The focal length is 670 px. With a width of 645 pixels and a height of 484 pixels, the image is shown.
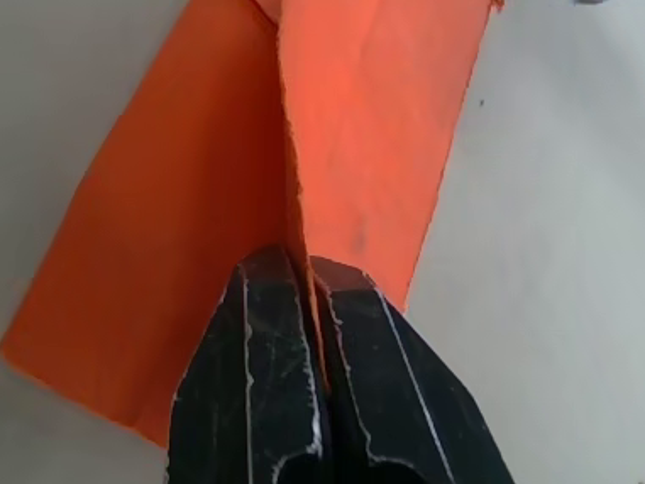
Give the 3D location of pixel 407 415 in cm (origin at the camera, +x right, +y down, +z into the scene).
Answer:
(0.8, 1.6, 6.4)

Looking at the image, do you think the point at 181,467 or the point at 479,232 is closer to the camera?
the point at 181,467

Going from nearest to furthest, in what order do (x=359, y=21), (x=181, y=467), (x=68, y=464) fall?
1. (x=181, y=467)
2. (x=68, y=464)
3. (x=359, y=21)

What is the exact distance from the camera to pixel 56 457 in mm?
90

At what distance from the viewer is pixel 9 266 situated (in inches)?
3.48

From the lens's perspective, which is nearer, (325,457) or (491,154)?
(325,457)

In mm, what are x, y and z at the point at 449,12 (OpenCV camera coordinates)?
(33, -60, 174)

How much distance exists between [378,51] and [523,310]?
0.272 feet

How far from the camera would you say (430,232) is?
157 mm

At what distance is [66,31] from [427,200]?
0.09 metres

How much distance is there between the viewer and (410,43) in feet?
0.52

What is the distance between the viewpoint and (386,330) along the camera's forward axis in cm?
7.3

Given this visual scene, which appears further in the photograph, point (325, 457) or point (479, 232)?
point (479, 232)

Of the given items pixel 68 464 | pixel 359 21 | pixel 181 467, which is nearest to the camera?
pixel 181 467

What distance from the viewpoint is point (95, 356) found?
0.313 ft

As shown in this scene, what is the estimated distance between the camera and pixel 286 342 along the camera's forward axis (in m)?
0.07

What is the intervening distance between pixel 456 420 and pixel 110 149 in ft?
0.21

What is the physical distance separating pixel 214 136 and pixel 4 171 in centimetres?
3.5

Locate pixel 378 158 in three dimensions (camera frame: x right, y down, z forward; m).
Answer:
(0.012, -0.018, 0.143)

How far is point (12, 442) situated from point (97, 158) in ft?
0.14

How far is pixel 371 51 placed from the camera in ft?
0.48

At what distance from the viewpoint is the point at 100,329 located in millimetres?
96
